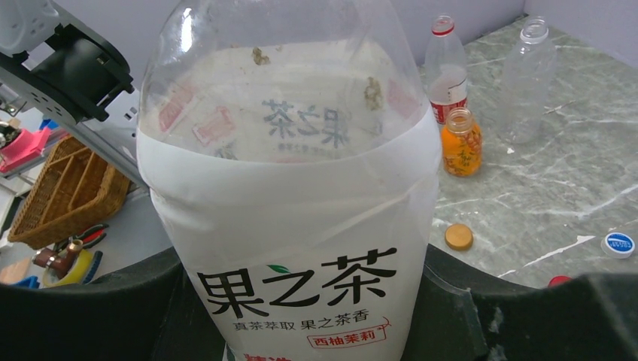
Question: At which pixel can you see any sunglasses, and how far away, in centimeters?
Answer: I don't see any sunglasses in this image.

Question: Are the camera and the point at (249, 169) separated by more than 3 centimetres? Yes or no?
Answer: Yes.

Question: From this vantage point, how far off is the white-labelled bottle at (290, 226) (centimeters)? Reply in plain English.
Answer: Close to 6.6 centimetres.

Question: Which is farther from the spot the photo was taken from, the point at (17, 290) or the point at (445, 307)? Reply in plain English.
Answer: The point at (445, 307) is the more distant one.

